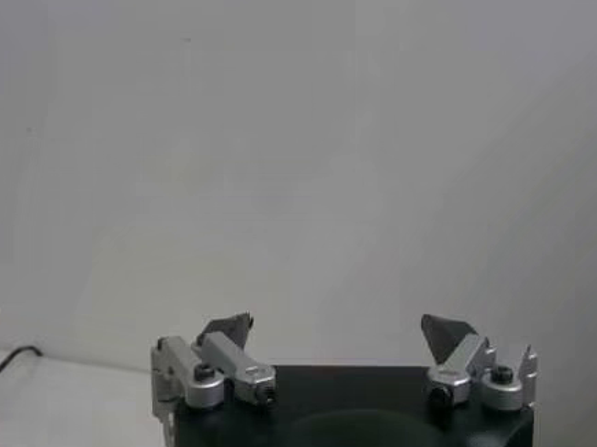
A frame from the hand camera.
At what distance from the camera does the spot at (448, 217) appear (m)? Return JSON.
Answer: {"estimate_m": 0.573}
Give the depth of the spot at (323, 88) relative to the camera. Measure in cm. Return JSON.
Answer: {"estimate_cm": 58.4}
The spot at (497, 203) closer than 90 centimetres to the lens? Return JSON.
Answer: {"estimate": true}
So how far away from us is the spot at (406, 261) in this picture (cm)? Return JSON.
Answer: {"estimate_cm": 58.8}
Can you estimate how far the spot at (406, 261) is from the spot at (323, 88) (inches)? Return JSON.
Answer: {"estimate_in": 9.8}
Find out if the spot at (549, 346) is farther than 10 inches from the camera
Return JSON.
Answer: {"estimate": true}
